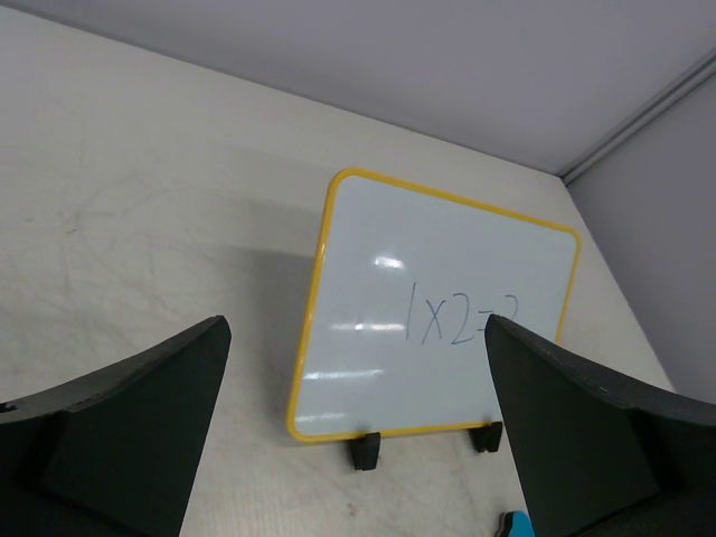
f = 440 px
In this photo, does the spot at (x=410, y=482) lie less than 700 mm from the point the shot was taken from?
Yes
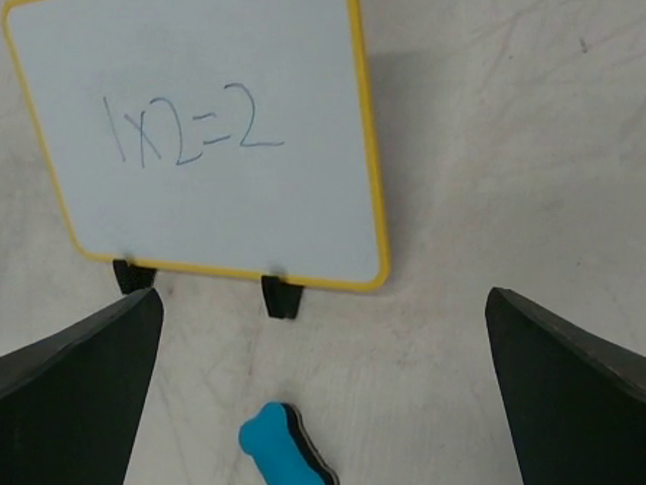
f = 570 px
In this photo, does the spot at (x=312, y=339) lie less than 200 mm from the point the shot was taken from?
No
